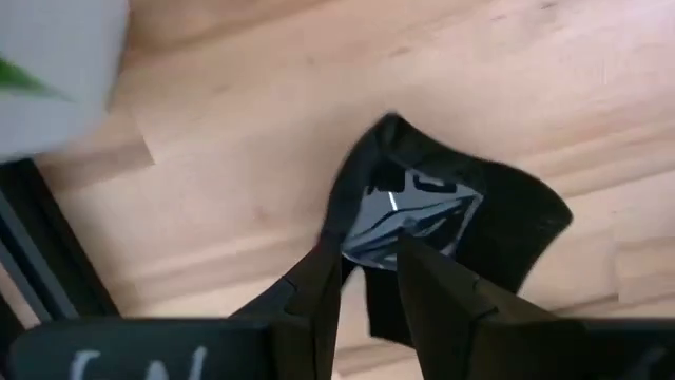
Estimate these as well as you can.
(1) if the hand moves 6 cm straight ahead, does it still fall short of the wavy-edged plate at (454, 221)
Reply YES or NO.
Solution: NO.
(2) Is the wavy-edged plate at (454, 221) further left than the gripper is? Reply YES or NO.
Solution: NO.
